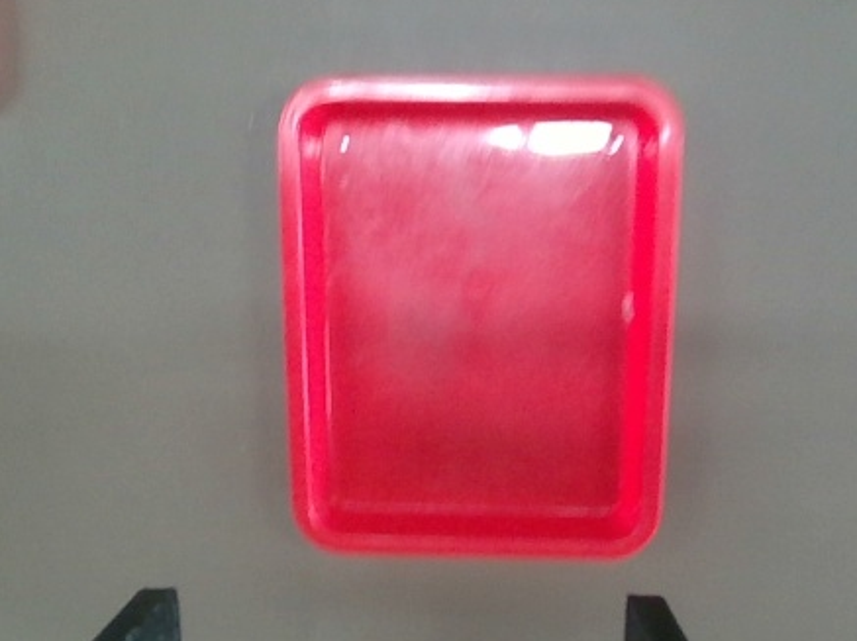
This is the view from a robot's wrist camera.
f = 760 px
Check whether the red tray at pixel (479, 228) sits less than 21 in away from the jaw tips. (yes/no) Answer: yes
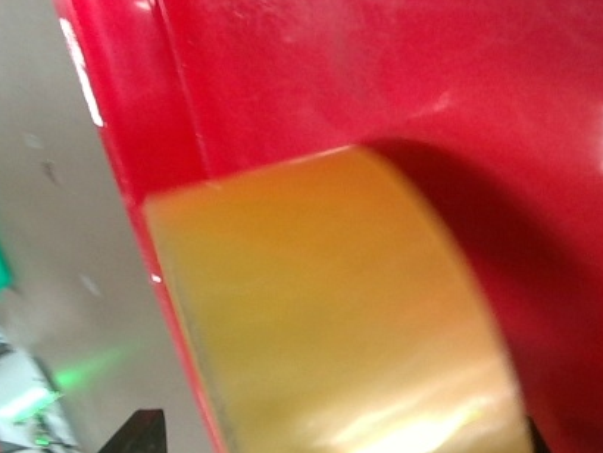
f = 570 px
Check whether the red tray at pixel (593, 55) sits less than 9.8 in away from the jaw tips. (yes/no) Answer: yes
